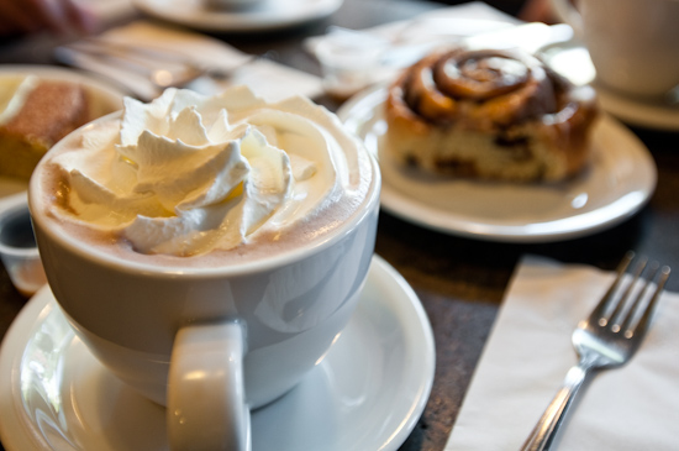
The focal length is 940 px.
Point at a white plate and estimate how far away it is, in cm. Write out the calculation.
Position in the image: (509, 200)
Edge pixels: (383, 176), (647, 198)
Size in pixels = sqrt((647 - 383)^2 + (198 - 176)^2) = 265 px
Actual size ≈ 13.5 cm
Distance = focal length * actual size / size in pixels = 940 * 13.5 / 265 = 47.9 cm
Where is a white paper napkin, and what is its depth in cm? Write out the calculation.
Position in the image: (203, 53)
Edge pixels: (69, 53), (321, 88)
Size in pixels = sqrt((321 - 69)^2 + (88 - 53)^2) = 254 px
Actual size ≈ 15.8 cm
Distance = focal length * actual size / size in pixels = 940 * 15.8 / 254 = 58.5 cm
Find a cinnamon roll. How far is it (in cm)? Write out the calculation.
Position in the image: (489, 118)
Edge pixels: (385, 108), (590, 127)
Size in pixels = sqrt((590 - 385)^2 + (127 - 108)^2) = 206 px
Actual size ≈ 10.9 cm
Distance = focal length * actual size / size in pixels = 940 * 10.9 / 206 = 49.7 cm
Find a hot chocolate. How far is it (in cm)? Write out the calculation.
Position in the image: (205, 179)
Edge pixels: (32, 199), (373, 169)
Size in pixels = sqrt((373 - 32)^2 + (199 - 169)^2) = 342 px
Actual size ≈ 11.9 cm
Distance = focal length * actual size / size in pixels = 940 * 11.9 / 342 = 32.7 cm
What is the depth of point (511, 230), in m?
0.428
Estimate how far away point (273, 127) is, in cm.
35.0
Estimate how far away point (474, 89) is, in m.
0.498
